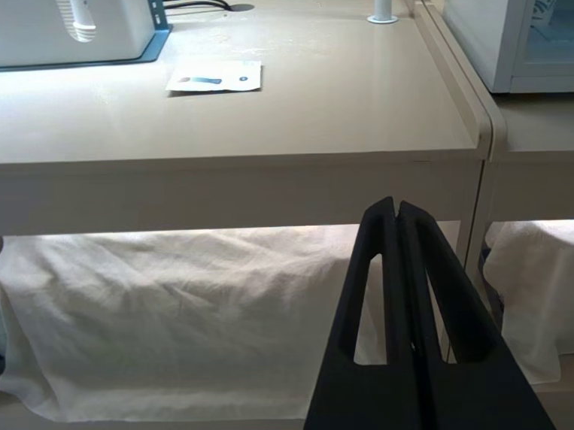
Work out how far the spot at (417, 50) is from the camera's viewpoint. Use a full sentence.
The spot at (417, 50) lies at roughly 76.4 cm from the camera.
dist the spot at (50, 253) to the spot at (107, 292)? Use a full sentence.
A straight line from the spot at (50, 253) to the spot at (107, 292) would be 13.1 cm long.
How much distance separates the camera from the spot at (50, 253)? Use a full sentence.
The distance from the camera to the spot at (50, 253) is 91.0 cm.
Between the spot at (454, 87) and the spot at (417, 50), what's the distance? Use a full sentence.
The distance separating the spot at (454, 87) and the spot at (417, 50) is roughly 19.0 cm.
